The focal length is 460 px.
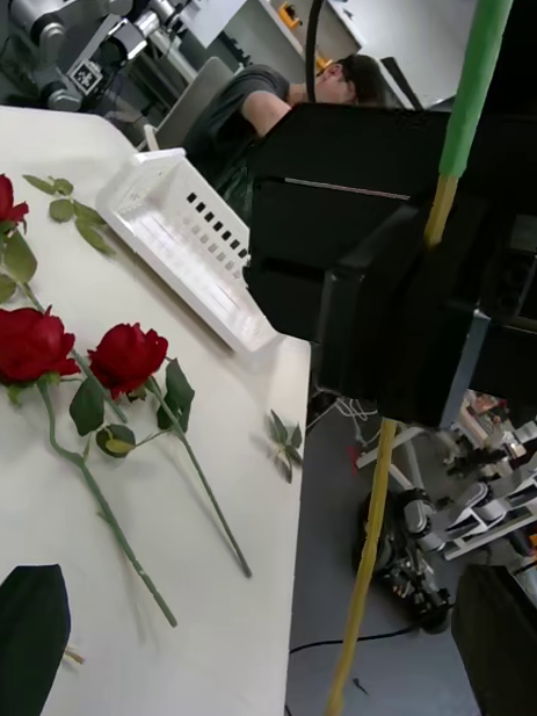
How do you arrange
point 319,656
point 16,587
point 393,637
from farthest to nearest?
1. point 393,637
2. point 319,656
3. point 16,587

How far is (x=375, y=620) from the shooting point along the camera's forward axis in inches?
79.44

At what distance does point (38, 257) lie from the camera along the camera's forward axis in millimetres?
543

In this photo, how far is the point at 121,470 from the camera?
44.6 cm

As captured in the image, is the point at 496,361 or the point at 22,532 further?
the point at 22,532

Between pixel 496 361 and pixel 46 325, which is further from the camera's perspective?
pixel 46 325

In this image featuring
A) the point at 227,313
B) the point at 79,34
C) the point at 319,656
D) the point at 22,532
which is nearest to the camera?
the point at 22,532

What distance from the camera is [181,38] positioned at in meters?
2.674

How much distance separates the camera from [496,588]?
9.1 cm

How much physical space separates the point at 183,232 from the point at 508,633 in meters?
0.906

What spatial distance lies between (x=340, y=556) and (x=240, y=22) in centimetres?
508.7

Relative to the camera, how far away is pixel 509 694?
0.083 metres

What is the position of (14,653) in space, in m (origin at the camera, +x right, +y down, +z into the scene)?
(-0.046, 0.054, 0.082)

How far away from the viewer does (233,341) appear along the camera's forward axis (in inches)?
29.52

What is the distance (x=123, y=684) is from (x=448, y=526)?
2.285 meters

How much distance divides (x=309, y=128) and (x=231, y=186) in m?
1.227

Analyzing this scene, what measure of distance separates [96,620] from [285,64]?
5.626 m

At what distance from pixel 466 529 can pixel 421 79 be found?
442.1cm

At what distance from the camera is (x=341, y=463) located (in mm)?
2734

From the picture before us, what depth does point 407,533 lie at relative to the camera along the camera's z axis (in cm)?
237.1

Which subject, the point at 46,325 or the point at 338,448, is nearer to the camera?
the point at 46,325

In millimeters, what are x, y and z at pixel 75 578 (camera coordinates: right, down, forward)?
(-148, 170, 347)

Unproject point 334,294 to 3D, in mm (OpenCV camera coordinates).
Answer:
(9, -9, 63)
